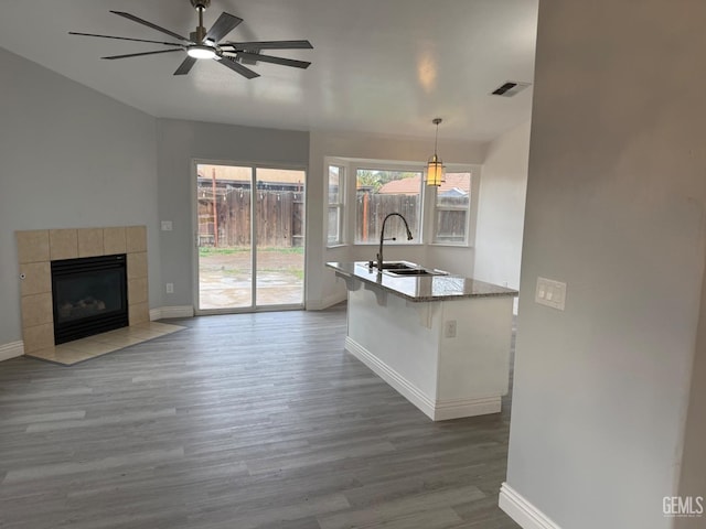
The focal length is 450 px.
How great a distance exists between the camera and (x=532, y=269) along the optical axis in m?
2.09

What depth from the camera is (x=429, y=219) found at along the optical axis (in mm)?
7492

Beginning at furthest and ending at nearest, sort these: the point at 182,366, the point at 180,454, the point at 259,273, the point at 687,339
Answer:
1. the point at 259,273
2. the point at 182,366
3. the point at 180,454
4. the point at 687,339

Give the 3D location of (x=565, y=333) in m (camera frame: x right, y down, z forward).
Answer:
(0.90, 0.29, 1.92)

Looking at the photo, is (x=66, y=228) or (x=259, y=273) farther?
(x=259, y=273)

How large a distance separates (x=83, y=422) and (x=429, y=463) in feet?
7.46

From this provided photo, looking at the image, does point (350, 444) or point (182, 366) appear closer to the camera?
point (350, 444)

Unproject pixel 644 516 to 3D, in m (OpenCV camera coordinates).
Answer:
(1.02, 0.88, 1.58)

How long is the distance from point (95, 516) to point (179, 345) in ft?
8.79

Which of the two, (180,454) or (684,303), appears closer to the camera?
(684,303)

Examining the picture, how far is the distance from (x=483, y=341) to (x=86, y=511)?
253cm

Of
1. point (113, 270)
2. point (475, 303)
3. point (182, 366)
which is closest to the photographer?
point (475, 303)

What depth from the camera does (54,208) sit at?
4.53 metres

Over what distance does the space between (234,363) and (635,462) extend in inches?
132

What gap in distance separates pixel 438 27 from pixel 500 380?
8.92 feet

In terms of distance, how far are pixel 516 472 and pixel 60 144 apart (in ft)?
16.0

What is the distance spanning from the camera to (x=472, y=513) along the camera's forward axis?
2.22 metres

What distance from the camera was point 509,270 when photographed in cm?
661

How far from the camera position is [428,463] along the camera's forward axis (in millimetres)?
2637

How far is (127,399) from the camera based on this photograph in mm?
3389

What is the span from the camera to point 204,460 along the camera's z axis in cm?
260

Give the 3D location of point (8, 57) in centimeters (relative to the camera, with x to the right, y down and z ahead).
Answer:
(-302, -181, 397)

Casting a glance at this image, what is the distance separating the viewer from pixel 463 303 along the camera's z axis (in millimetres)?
3117
